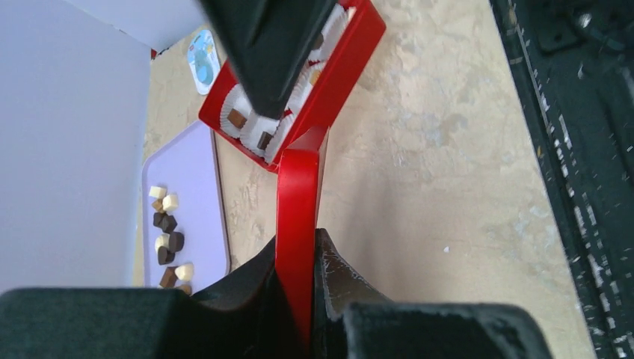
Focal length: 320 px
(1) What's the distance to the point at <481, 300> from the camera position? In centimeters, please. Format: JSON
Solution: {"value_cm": 30.2}
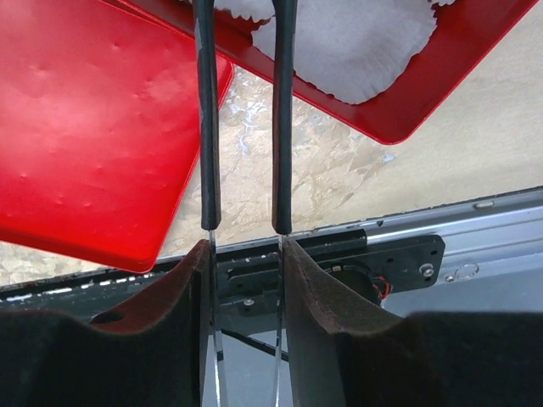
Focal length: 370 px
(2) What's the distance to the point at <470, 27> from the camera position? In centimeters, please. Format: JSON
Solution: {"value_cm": 18.5}
